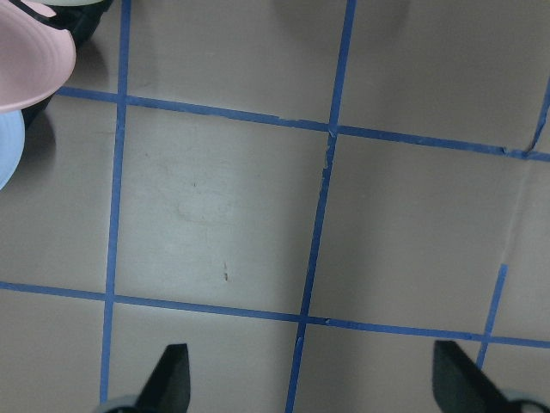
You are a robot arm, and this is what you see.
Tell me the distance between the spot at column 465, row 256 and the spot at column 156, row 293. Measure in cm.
38.5 cm
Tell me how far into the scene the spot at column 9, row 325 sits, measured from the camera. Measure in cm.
49.3 cm
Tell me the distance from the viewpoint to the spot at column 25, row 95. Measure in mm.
348 mm
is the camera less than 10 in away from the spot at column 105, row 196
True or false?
False
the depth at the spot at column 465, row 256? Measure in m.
0.495 m
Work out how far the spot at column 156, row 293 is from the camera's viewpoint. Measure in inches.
19.3 in
